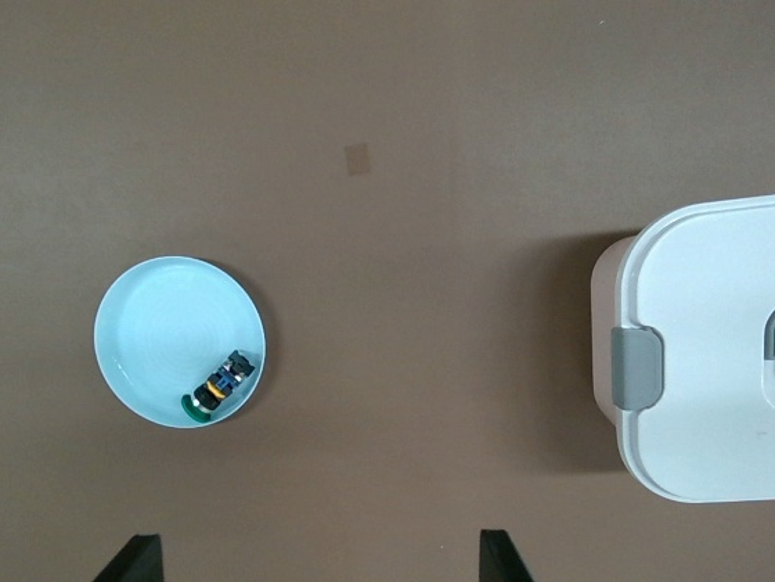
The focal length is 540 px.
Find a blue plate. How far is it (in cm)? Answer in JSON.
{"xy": [146, 333], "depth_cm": 58.1}
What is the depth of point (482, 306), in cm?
56.1
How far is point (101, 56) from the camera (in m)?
0.537
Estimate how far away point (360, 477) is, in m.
0.601
